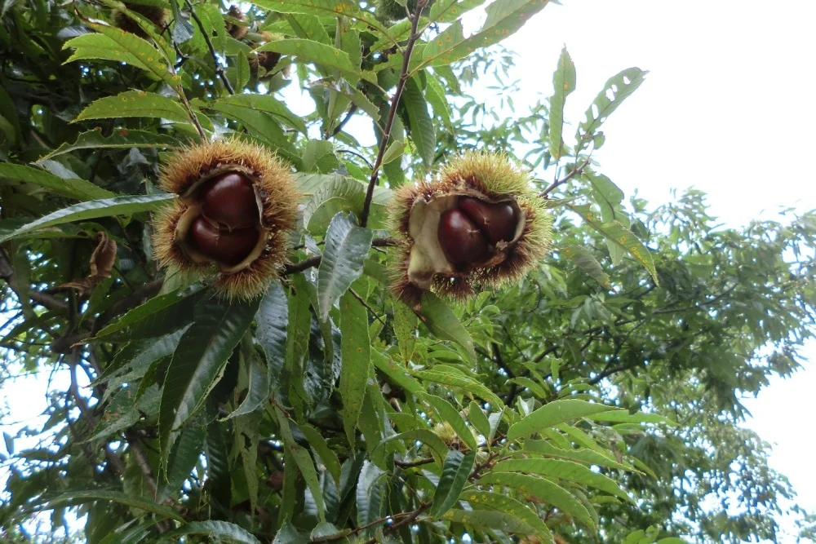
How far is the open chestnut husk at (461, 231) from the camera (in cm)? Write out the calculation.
Edge pixels: (391, 228), (551, 228)
Actual span ≈ 7.8 cm
Span in the image = 551 − 391 = 160 px
Focal length ≈ 1040 px
Distance from the camera = focal length × actual span / span in the image = 1040 × 7.8 / 160 = 50.7 cm
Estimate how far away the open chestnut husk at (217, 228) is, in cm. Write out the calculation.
Edge pixels: (231, 137), (230, 298)
Actual span ≈ 7.7 cm
Span in the image = √((231 − 230)² + (298 − 137)²) = 161 px
Distance from the camera = focal length × actual span / span in the image = 1040 × 7.7 / 161 = 49.7 cm
